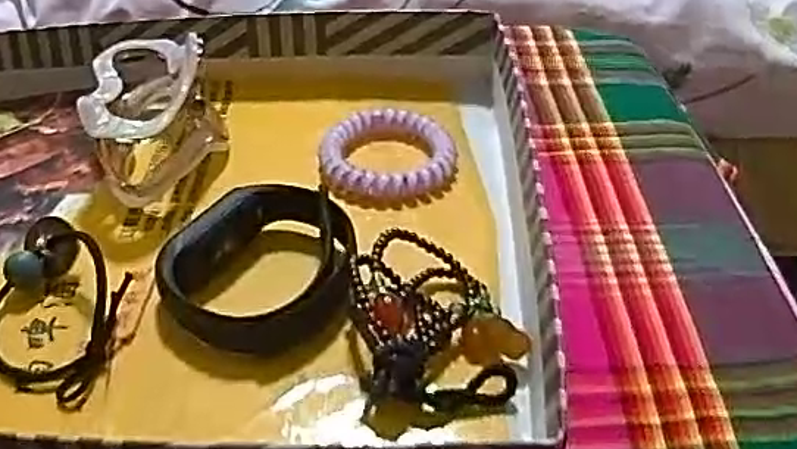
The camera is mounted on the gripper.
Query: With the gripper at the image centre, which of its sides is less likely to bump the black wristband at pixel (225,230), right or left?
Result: Right.
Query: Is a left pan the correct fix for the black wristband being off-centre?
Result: Yes.
